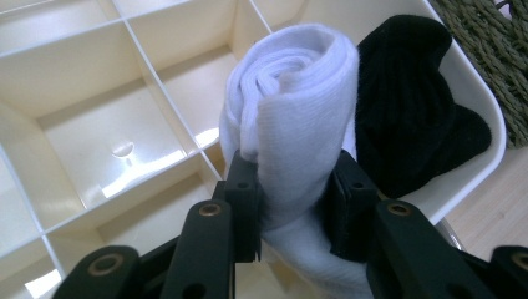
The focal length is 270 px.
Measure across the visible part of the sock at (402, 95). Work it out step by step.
Actual size: about 6.7 cm
Edges: (375, 29), (435, 174)
Apparent size = sqrt((435 - 375)^2 + (174 - 29)^2) = 157 px
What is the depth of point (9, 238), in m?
0.122
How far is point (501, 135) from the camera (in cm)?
11.3
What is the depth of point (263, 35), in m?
0.134
